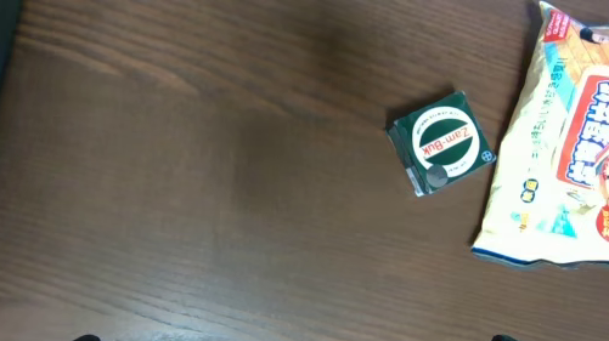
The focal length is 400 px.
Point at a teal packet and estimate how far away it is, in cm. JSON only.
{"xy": [438, 138], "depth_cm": 30.4}
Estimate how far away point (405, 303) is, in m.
0.32
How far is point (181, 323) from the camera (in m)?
0.30
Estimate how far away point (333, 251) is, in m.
0.32
